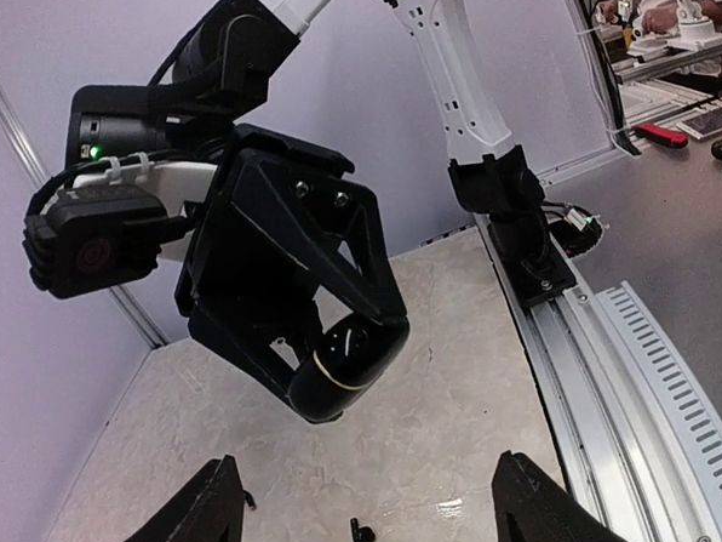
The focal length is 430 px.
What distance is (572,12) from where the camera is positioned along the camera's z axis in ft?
1.729

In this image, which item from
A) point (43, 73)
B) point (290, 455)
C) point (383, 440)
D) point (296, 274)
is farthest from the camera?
point (43, 73)

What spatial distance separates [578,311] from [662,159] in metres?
0.346

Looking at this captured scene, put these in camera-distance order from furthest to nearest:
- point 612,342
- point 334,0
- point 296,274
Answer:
point 334,0, point 612,342, point 296,274

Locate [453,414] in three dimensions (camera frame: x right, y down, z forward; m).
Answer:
(0.086, 0.132, 0.375)

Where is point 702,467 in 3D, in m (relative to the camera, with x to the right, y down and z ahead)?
(0.237, 0.137, 0.209)

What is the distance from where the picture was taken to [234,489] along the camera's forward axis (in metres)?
0.085

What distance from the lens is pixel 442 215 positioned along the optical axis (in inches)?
28.76

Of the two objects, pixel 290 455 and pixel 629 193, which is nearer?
pixel 290 455

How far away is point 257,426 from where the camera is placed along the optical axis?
487 millimetres

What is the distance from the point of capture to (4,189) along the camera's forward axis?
621 mm

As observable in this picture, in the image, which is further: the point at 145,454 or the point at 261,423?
the point at 145,454

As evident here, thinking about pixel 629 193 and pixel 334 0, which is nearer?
pixel 629 193

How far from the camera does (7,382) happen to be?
1.733 ft

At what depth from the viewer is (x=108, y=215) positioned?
13.0cm

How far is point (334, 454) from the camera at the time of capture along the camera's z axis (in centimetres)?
39.9

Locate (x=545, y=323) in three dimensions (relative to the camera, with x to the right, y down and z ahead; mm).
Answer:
(189, 53, 409)

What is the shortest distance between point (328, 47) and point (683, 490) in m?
0.685

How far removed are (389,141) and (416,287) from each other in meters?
0.252

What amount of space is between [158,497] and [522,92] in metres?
0.783

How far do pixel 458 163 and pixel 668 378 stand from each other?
29.8cm

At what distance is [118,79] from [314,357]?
73.7 centimetres

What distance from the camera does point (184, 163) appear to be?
6.90 inches
